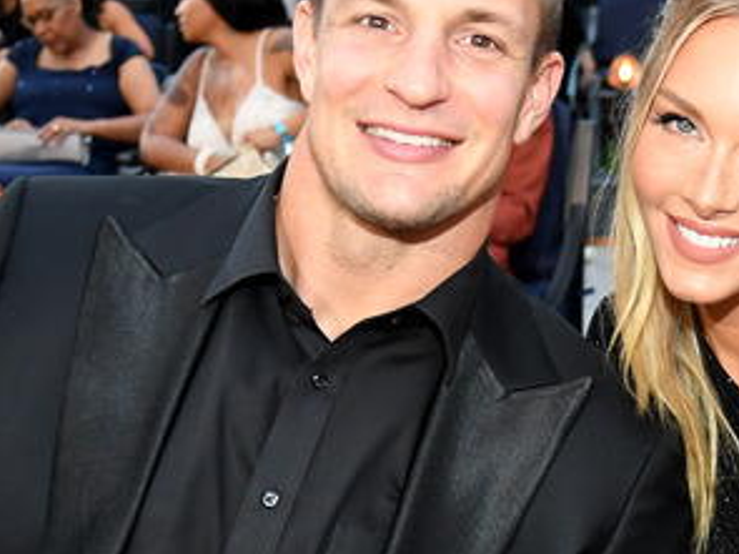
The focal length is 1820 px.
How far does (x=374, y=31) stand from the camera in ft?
6.47

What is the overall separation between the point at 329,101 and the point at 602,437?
46 cm

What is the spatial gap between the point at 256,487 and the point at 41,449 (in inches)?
8.8

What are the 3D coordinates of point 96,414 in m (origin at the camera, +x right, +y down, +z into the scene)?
(-0.27, 0.14, 1.85)

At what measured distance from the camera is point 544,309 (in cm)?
204

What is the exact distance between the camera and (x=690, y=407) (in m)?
2.00

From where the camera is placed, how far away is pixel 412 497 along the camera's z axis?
184cm

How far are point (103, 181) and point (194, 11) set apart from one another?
4439mm

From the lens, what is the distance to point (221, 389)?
6.13 ft

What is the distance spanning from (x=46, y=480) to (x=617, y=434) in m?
0.59

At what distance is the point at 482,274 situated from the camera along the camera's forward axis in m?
2.00

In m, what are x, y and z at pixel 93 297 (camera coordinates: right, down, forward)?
(-0.28, 0.02, 1.90)

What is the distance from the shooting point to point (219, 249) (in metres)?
1.94

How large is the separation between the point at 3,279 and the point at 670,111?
0.74 m

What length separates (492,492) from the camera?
1.85m

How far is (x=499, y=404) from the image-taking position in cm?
188

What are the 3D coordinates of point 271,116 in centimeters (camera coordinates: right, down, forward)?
(-32, -54, 618)

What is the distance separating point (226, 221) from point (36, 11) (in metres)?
5.66
